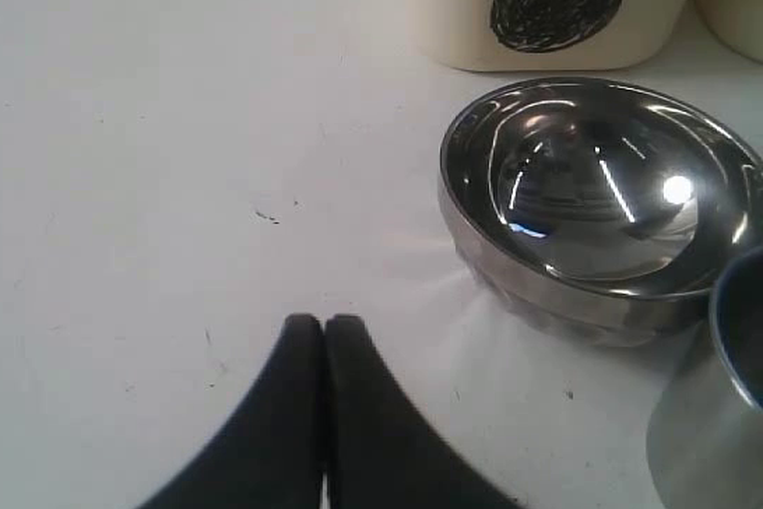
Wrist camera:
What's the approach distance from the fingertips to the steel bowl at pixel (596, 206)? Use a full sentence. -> The forward distance from the fingertips along the tool axis to the steel bowl is 14.2 cm.
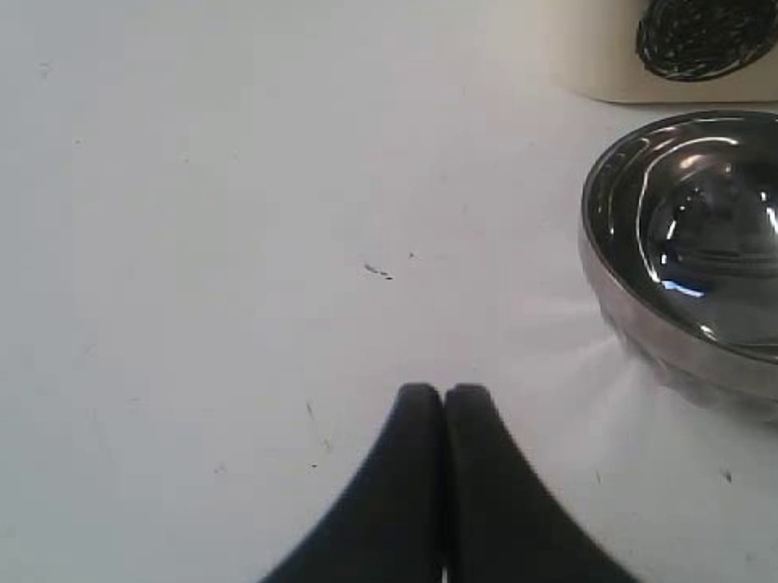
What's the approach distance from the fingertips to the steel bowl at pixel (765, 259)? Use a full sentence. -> The forward distance from the fingertips along the tool axis to the steel bowl at pixel (765, 259) is 14.1 cm.
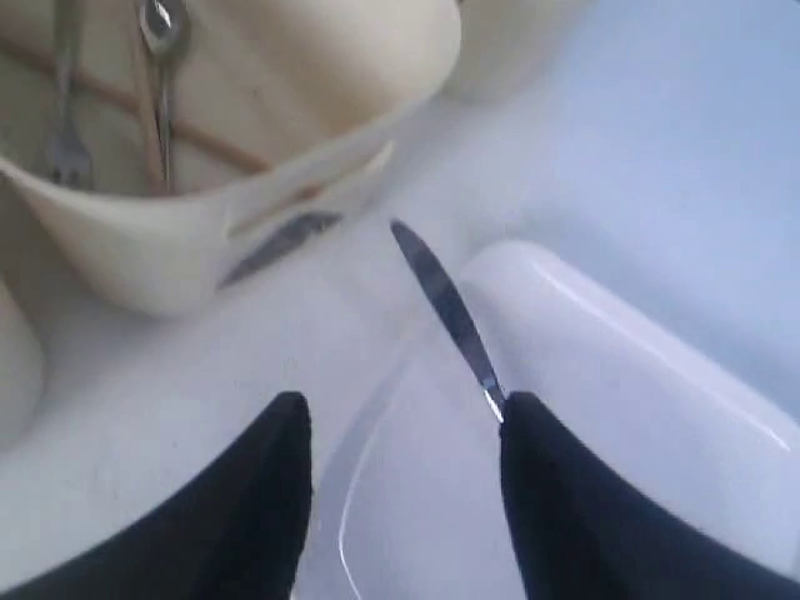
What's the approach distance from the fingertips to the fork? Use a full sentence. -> The forward distance from the fingertips along the tool axis to the fork is 23.2 cm.
